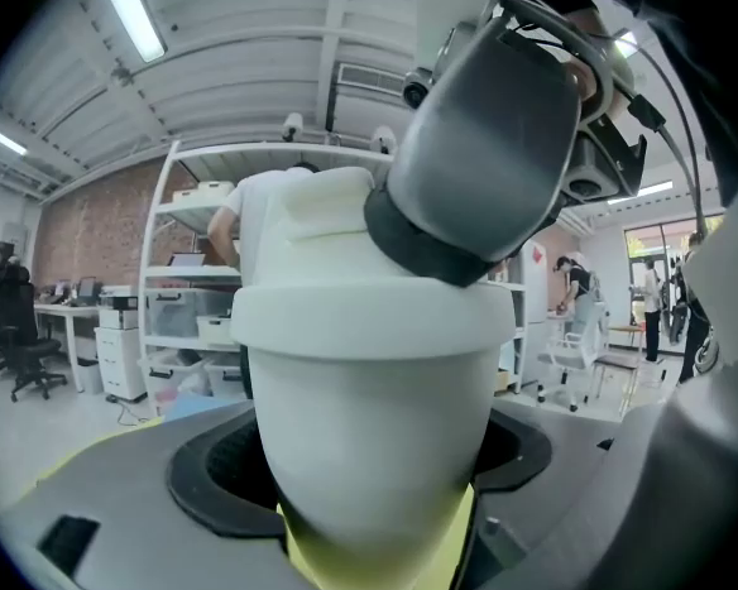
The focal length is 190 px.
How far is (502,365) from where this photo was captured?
4.386ft

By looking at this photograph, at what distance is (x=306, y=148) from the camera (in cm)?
109.3

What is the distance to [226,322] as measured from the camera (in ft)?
2.82

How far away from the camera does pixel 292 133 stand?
3.831ft

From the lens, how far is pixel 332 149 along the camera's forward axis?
1138 mm

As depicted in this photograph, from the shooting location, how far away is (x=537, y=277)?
5.419ft

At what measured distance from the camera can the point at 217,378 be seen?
87.2 centimetres

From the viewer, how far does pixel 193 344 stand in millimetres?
861
